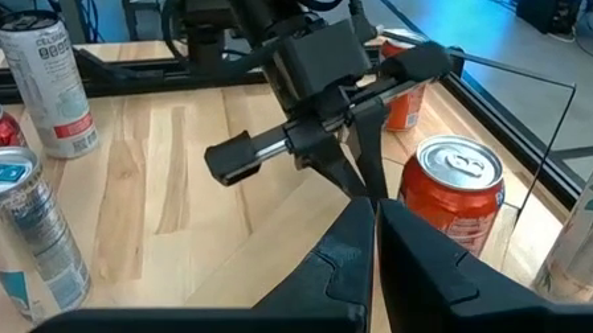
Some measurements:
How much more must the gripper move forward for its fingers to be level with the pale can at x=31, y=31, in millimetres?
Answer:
323 mm
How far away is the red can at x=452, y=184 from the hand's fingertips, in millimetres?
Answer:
152 mm
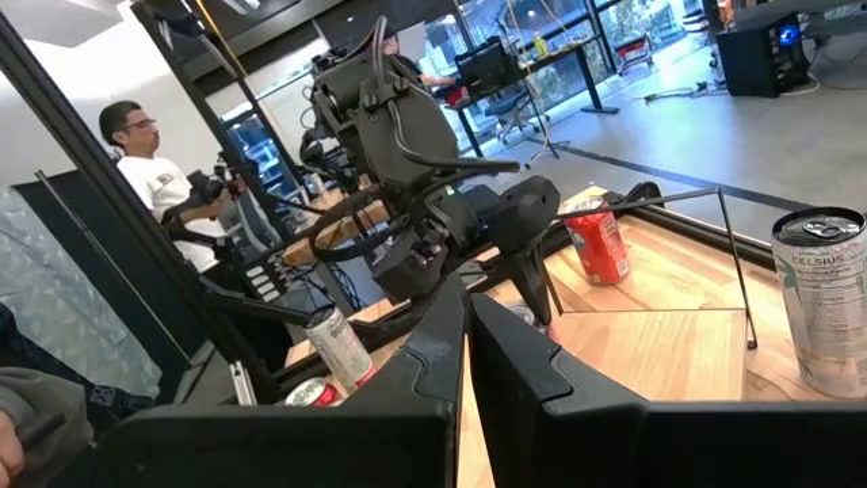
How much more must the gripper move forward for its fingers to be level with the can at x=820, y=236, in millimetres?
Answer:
190 mm
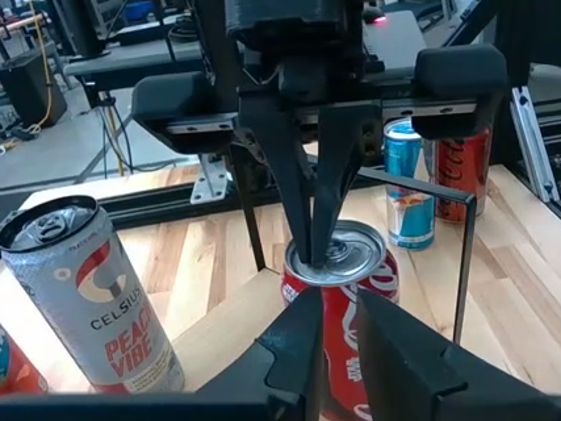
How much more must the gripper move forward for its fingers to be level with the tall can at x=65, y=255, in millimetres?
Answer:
105 mm
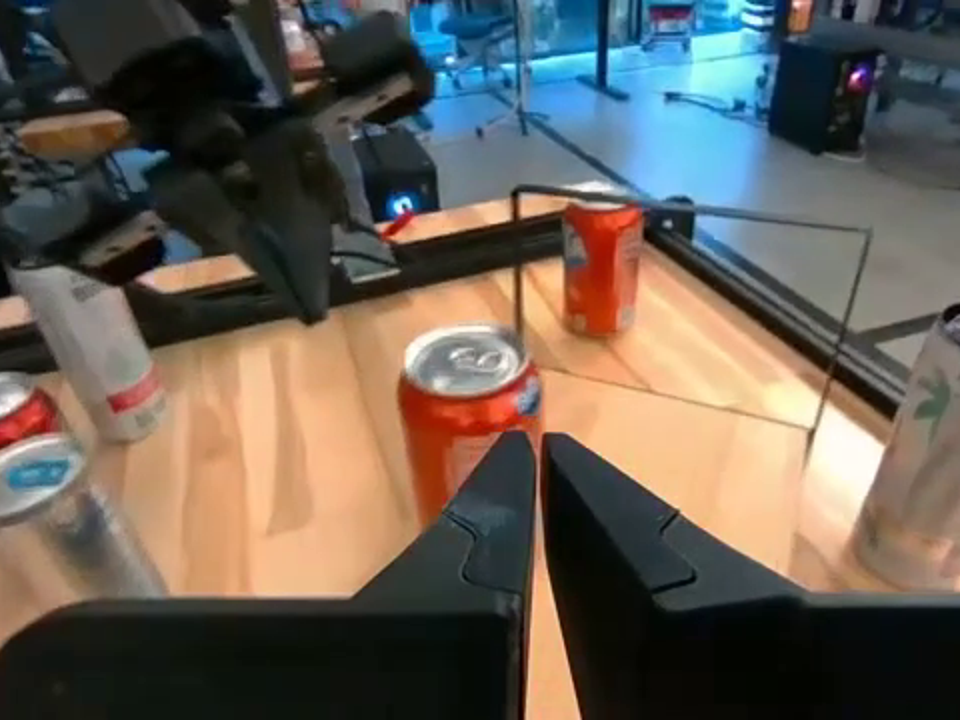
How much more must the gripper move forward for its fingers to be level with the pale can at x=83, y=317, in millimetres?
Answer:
333 mm
